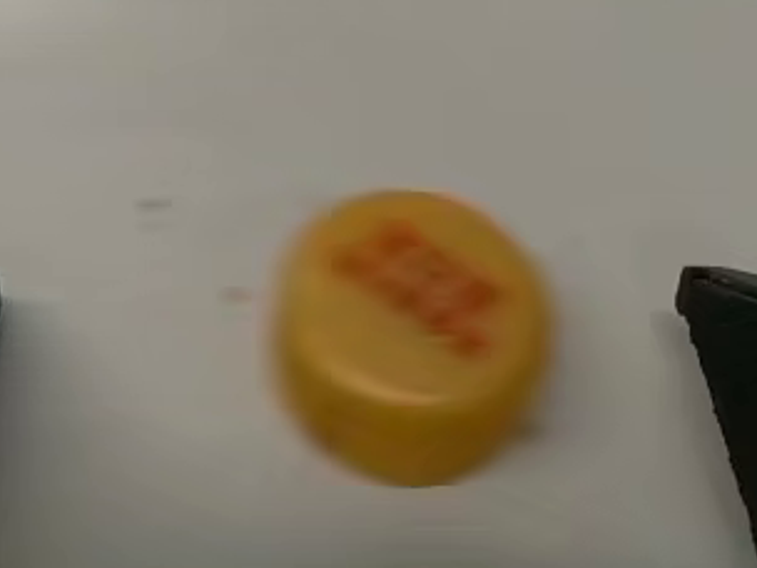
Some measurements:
1. More than 0.01 meters wide: is that true of the yellow cap?
Yes.
2. In this picture, how far from the camera is the yellow cap? Reply in plain English.
Roughly 0.091 meters.
